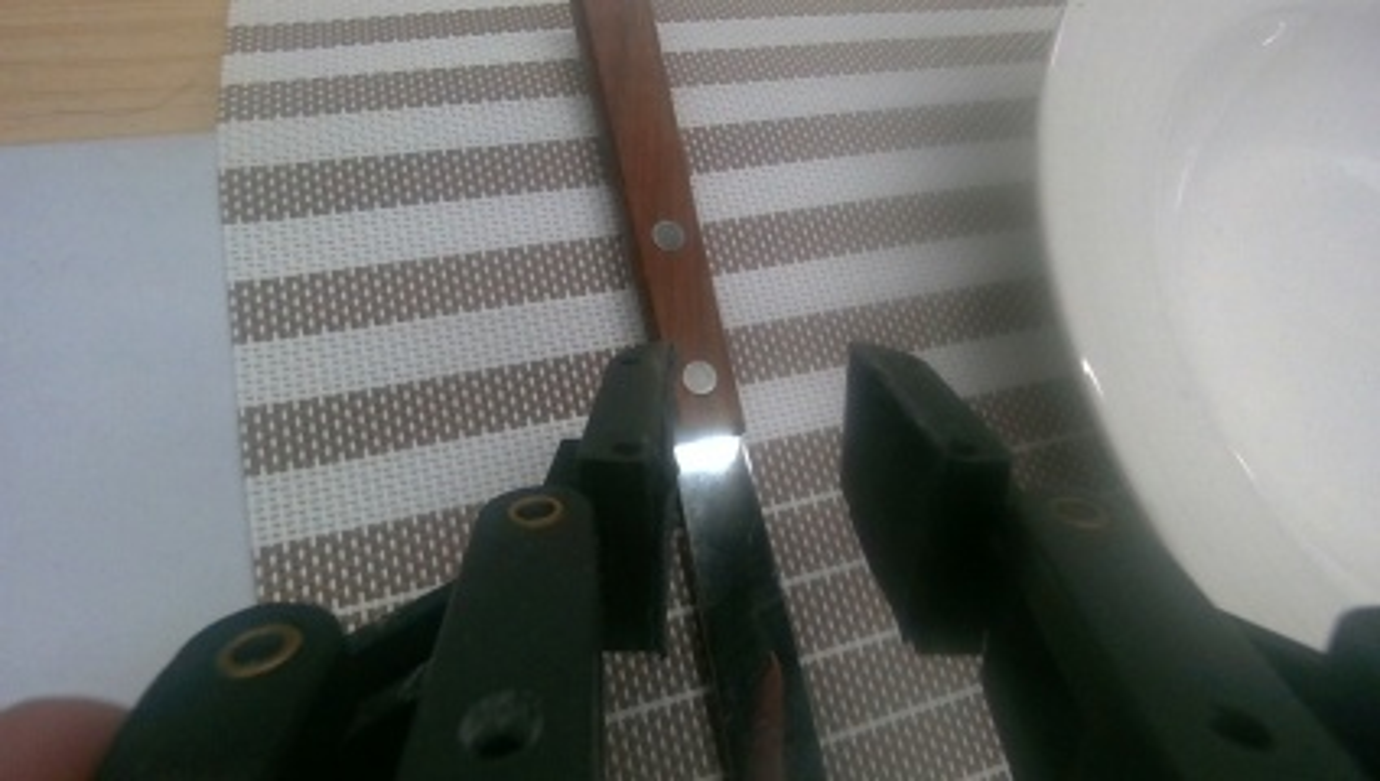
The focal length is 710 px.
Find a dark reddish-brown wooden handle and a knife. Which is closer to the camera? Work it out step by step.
Dark reddish-brown wooden handle: pixel (616, 56), depth: about 14.3 cm
Knife: pixel (763, 717), depth: about 11.4 cm
Compare the depths: 11.4 < 14.3
Closer: knife
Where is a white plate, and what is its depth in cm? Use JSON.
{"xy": [1209, 122], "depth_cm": 14.9}
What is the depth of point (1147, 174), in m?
0.13
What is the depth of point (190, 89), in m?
0.14
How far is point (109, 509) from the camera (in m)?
0.11
